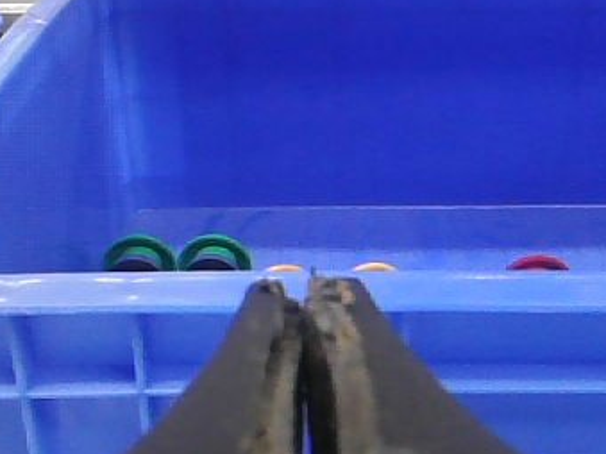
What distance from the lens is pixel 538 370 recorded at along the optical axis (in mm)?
224

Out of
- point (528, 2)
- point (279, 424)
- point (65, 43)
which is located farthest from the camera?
point (528, 2)

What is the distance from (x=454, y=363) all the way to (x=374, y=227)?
310 mm

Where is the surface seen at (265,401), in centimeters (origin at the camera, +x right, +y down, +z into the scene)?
(-0.4, 1.6, 8.5)

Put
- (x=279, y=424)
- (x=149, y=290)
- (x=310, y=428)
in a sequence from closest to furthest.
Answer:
1. (x=279, y=424)
2. (x=310, y=428)
3. (x=149, y=290)

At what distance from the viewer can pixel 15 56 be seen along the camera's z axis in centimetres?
34.3

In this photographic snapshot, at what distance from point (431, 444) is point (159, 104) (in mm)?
455

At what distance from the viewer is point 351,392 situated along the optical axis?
3.40 inches

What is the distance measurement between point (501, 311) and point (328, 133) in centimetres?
32.5

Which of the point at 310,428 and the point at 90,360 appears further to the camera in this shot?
the point at 90,360

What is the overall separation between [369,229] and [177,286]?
32.6cm

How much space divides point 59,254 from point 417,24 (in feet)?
0.77

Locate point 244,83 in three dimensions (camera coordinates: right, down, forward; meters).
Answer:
(-0.034, -0.084, 0.505)

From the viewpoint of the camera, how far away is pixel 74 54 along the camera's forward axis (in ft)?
1.38

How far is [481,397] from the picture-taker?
22.7 cm

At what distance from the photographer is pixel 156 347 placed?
0.22 meters

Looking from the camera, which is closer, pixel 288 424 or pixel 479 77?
pixel 288 424

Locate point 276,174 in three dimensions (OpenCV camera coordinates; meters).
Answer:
(-0.016, -0.032, 0.537)

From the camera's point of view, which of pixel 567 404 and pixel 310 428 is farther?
pixel 567 404

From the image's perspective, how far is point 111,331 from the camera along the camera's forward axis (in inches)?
8.37

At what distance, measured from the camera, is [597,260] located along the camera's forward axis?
50.3 cm

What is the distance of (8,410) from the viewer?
22.7cm

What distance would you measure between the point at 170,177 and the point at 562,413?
349 millimetres
